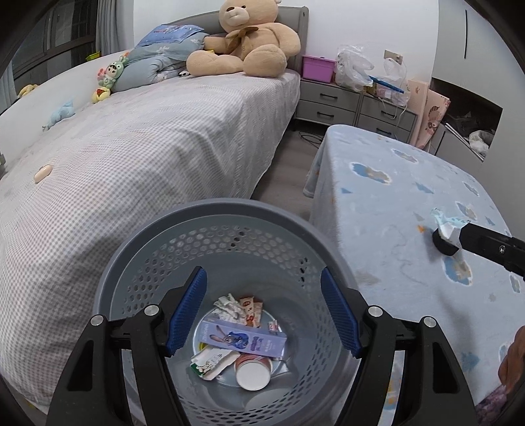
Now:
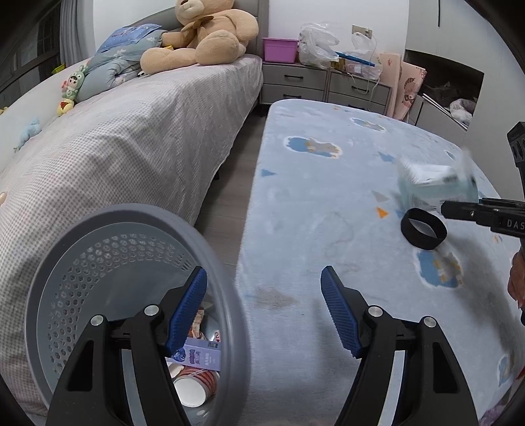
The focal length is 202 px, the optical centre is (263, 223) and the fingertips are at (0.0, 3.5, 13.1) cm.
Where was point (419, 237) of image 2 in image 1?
[444, 247]
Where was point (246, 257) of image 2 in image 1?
[345, 250]
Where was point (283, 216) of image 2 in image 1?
[363, 224]
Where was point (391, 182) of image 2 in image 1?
[425, 207]
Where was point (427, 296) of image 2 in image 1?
[450, 287]
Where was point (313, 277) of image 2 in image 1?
[387, 266]
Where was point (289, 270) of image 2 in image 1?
[373, 260]
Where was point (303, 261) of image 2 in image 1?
[380, 255]
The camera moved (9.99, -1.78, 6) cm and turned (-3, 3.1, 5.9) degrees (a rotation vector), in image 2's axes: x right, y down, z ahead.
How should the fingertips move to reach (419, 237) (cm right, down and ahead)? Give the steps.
In image 1: (444, 247)
Lens distortion: large, but it has little effect on this depth
Without the rotation = (444, 247) rotated by (3, -3.1, -5.9) degrees = (426, 218)
Disparity in y = 218 - 237 = -19 px
Pixels from centre = 218 - 223 = -5 px
Depth = (focal length · move down - pixels from centre · move ahead) / disparity = (202 · (-1.78) - (-5) · 6) / (-19) = (-359.56 - (-30)) / (-19) = -329.56 / (-19) = 17.3 cm
Right of the camera ≈ 17.0 cm
Down from the camera ≈ 1.6 cm
From the fingertips = (right, down, depth) - fingertips = (17.0, 1.6, 17.3) - (0.0, 3.5, 13.1) = (17.0, -1.9, 4.2) cm
If I closed now, would that point be between the fingertips? no
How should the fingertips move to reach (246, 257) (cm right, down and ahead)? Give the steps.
In image 1: (345, 250)
Lens distortion: too large to triangulate
Estimated depth ≈ 16.5 cm
Right of the camera = (x - centre x) · depth / focal length = (246 - 263) · 16.5 / 202 = -1.4 cm
Down from the camera = (y - centre y) · depth / focal length = (257 - 223) · 16.5 / 202 = 2.8 cm
From the fingertips = (right, down, depth) - fingertips = (-1.4, 2.8, 16.5) - (0.0, 3.5, 13.1) = (-1.4, -0.7, 3.4) cm
If I closed now, would that point be between the fingertips? no
